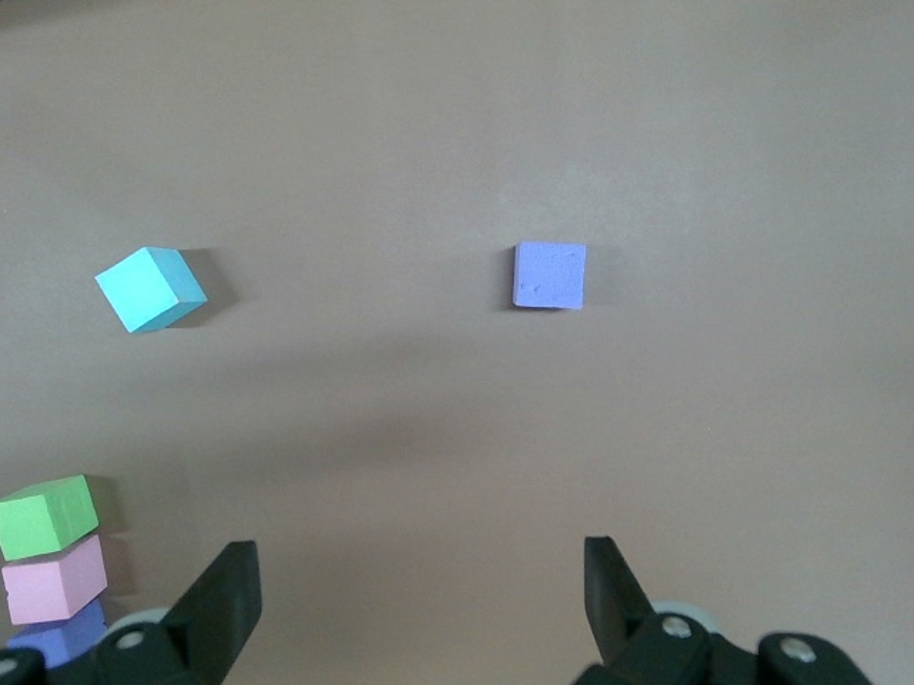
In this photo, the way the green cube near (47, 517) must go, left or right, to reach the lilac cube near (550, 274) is right.
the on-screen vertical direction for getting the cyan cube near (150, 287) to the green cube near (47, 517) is down
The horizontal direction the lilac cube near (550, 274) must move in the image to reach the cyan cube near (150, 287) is left.
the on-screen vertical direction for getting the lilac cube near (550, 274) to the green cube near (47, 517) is down
